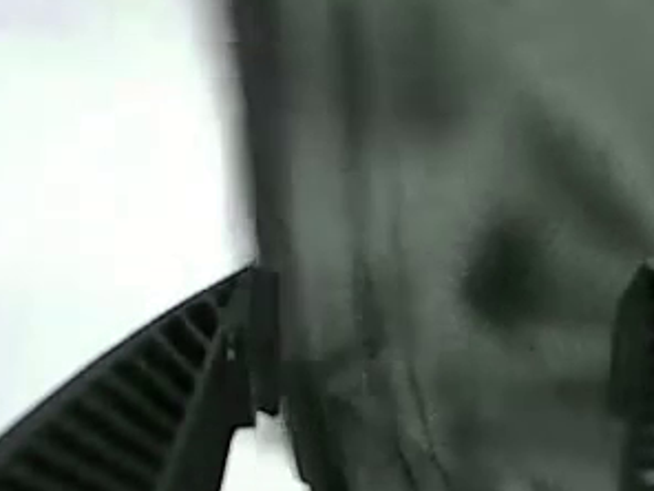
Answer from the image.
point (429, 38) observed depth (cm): 16
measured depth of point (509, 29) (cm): 16
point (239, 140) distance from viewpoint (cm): 17
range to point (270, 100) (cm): 17
